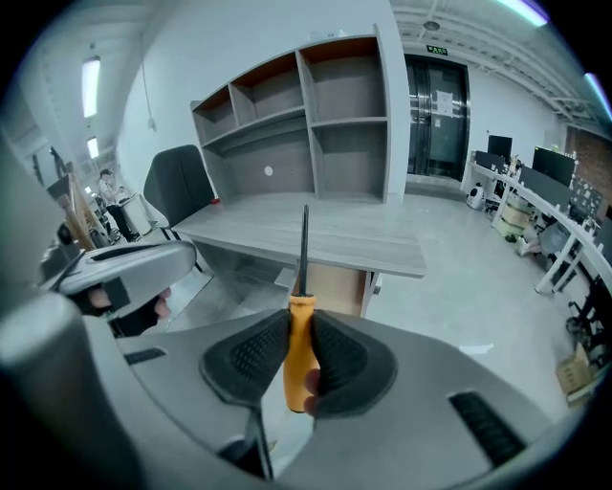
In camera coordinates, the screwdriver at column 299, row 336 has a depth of 105 mm.
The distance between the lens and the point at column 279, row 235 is 389 mm.
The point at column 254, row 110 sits 519 mm from the camera.
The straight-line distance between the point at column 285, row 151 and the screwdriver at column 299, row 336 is 714 mm.
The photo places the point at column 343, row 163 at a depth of 547 mm.
